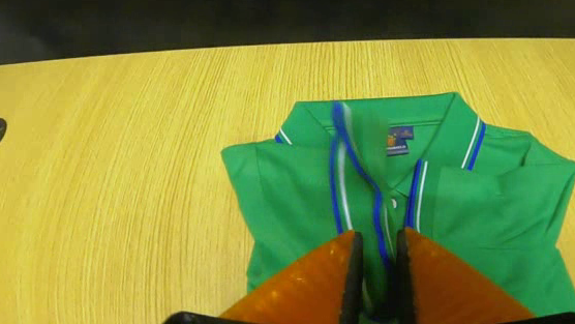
Input: Does the wooden table at (111, 177) fall at a range of less than 400 mm from the camera?
1: No
2: Yes
Output: 2
Input: I need to know: is the point at (509, 285) nearer the camera than the point at (197, 233) is?
1: Yes
2: No
Output: 1
Input: Is it the point at (221, 39) or the point at (544, 295) that's closer to the camera?
1: the point at (221, 39)
2: the point at (544, 295)
Output: 2
Input: What distance separates the point at (203, 180) from the camera?
1: 232 mm
2: 848 mm
3: 444 mm
Output: 1
Input: The point at (129, 229) vs the point at (455, 321): how much deeper into the scene is the first?
1: 223 mm
2: 136 mm
Output: 2
Input: How far from the point at (509, 285) is the wooden table at (111, 177)?
1: 280 mm
2: 137 mm
3: 67 mm
Output: 1
